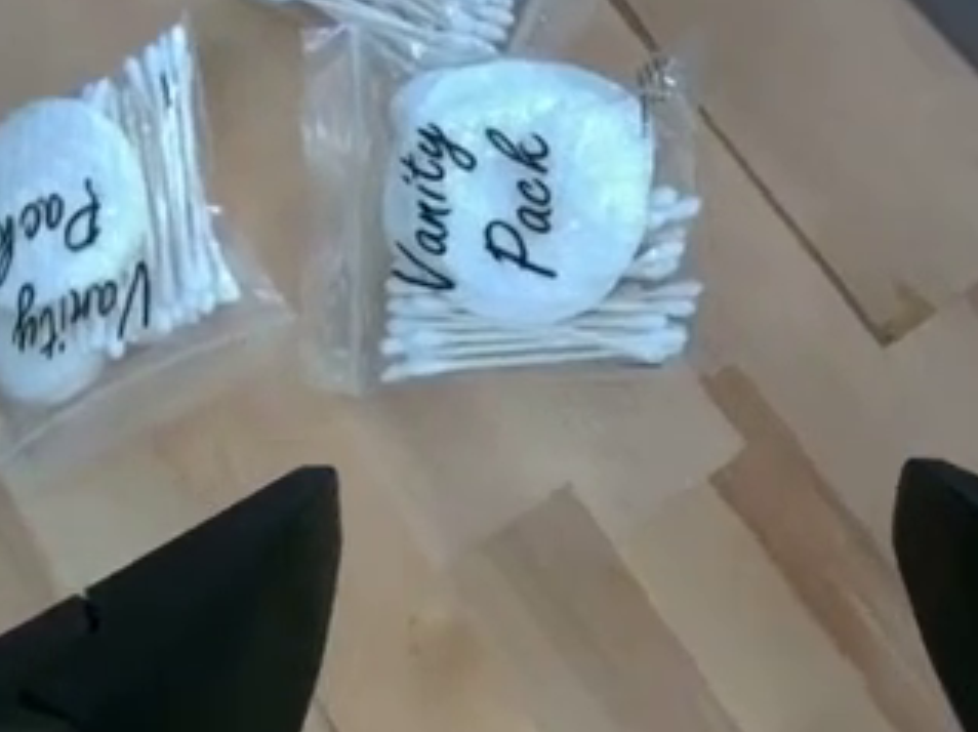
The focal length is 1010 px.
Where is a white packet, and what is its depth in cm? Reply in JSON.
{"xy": [124, 302], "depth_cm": 26.6}
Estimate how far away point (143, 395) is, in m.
0.28
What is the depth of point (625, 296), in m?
0.26
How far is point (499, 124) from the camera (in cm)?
25.3
